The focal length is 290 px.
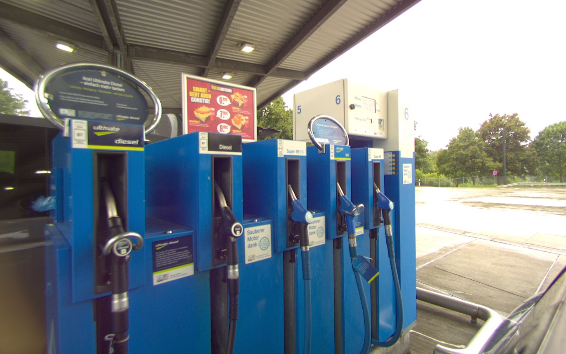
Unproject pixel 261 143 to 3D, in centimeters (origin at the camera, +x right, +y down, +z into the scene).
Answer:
(-11, -17, 174)

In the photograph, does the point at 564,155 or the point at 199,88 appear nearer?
the point at 199,88

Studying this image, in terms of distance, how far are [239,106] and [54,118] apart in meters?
1.46

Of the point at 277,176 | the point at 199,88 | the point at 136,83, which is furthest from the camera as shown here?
the point at 277,176

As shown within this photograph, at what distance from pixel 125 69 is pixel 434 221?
10016 millimetres

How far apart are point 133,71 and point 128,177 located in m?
0.55

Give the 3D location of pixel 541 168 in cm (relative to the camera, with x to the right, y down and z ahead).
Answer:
(4720, -95, 5272)

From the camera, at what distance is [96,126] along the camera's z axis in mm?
2030

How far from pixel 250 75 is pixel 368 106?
87 centimetres

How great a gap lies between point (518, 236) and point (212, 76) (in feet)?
27.9

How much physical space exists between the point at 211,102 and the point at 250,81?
0.74 ft

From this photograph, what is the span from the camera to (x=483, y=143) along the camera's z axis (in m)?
48.6

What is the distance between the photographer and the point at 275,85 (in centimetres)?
151

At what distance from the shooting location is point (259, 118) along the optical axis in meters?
1.61

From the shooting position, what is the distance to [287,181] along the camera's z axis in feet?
6.21

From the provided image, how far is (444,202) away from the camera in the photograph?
52.4 ft

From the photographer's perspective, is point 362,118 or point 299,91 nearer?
point 362,118

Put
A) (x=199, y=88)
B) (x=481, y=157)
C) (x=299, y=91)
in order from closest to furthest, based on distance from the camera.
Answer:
(x=199, y=88), (x=299, y=91), (x=481, y=157)

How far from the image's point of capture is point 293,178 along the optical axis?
2003 mm

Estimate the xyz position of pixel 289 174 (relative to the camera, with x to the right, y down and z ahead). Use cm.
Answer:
(7, 0, 189)

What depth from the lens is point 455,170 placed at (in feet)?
173

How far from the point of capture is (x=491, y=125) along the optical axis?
1951 inches

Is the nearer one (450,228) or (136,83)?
(136,83)
